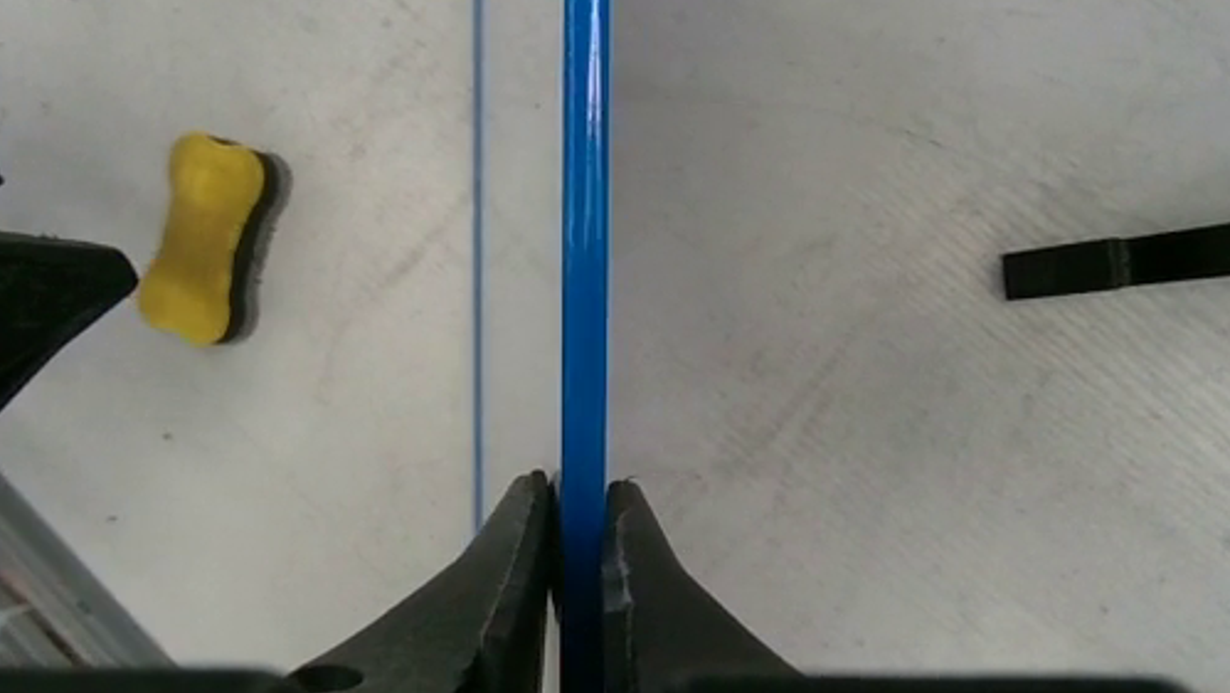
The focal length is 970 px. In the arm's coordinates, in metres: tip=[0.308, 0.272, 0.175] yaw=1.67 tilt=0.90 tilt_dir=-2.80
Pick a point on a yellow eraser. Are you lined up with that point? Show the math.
Yellow eraser: pixel (193, 292)
Spot straight below the gripper: (751, 432)
Gap right in the picture ~ -0.195 m
Gap up in the picture ~ 0.044 m
Picture right, in the arm's axes = (cos(yaw), sin(yaw)) = (cos(1.67), sin(1.67)) = (-0.099, 0.995)
Picture up, in the arm's axes = (-sin(yaw), cos(yaw)) = (-0.995, -0.099)
Move = gap right * picture right + gap up * picture up = -0.195 * (-0.099, 0.995) + 0.044 * (-0.995, -0.099) = (-0.024, -0.198) m
Target = tip + move = (0.308, 0.272) + (-0.024, -0.198) = (0.284, 0.074) m
Length of the move = sqrt((-0.024)**2 + (-0.198)**2) = 0.199 m
Lined up (within 0.02 m)? 0.199 >= 0.02, so no
